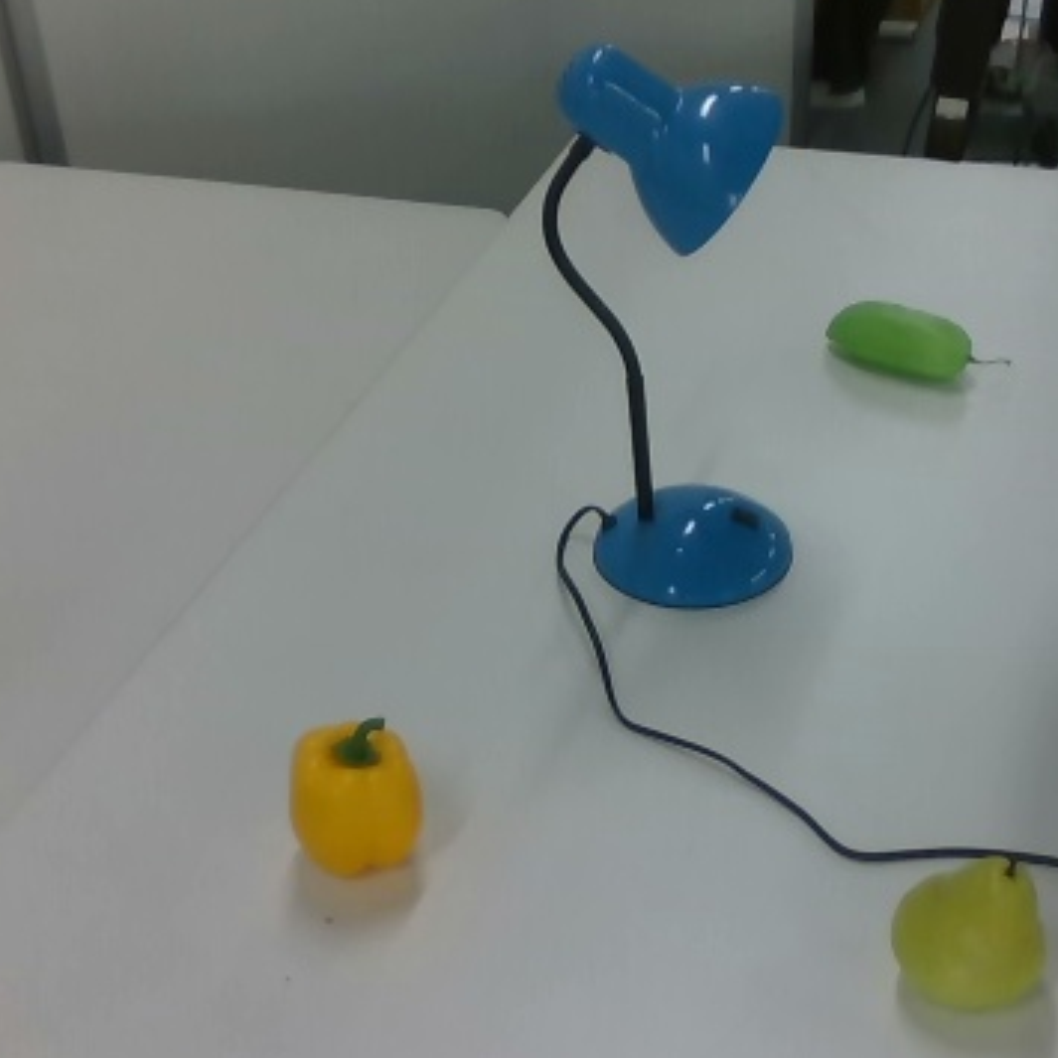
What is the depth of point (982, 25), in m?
0.930
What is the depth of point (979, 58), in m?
0.939
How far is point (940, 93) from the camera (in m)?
0.970
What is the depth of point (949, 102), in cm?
97.2
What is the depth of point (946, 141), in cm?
98.6
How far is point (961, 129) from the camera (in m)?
0.985
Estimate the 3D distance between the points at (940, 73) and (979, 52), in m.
0.022
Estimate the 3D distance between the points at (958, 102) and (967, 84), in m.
0.023
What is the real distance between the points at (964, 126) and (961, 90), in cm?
3.3
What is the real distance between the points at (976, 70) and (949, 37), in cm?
2.2
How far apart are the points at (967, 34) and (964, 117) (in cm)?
5.6
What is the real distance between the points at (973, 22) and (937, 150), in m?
0.077
